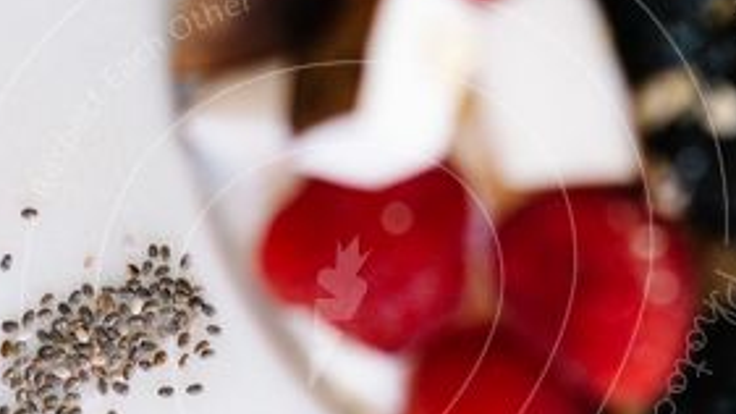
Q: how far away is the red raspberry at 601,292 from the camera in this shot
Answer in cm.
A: 23.3 centimetres
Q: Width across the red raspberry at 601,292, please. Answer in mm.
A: 20 millimetres
